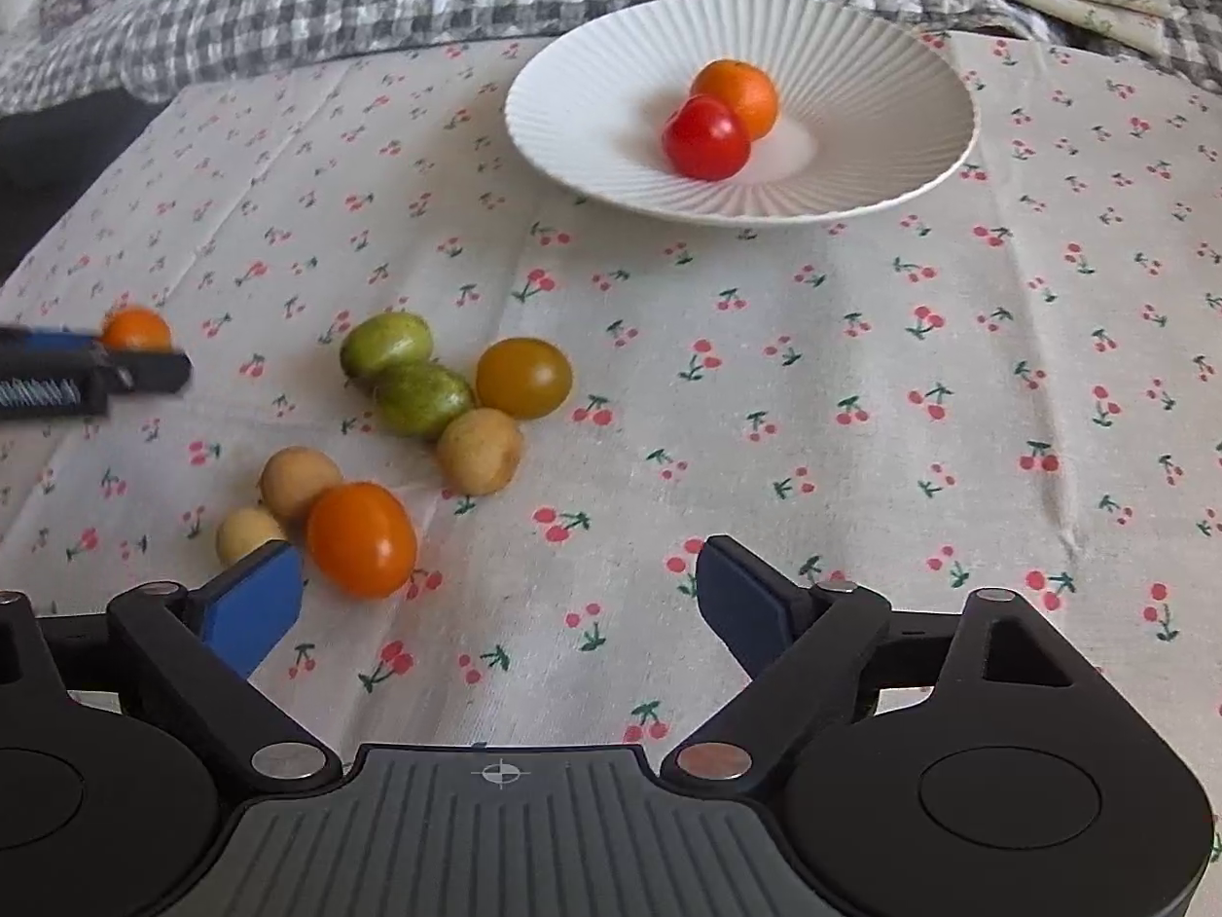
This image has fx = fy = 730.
Moving the plate near 878,121 over to the green fruit near 417,397 requires a horizontal shift in the frame to the left.
The answer for where the plate near 878,121 is vertically in the image relative to the green fruit near 417,397 is up.
For the cherry-print cloth near 1018,380 to get to the orange near 747,90, it must be dragged across the image to the left.
